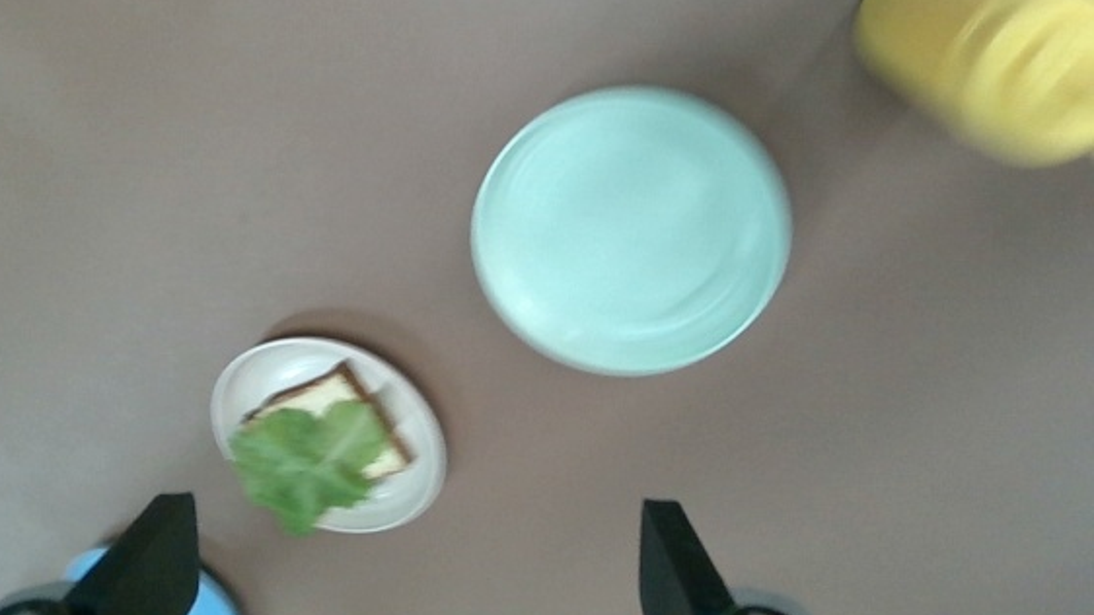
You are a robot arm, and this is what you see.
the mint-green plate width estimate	20.5cm
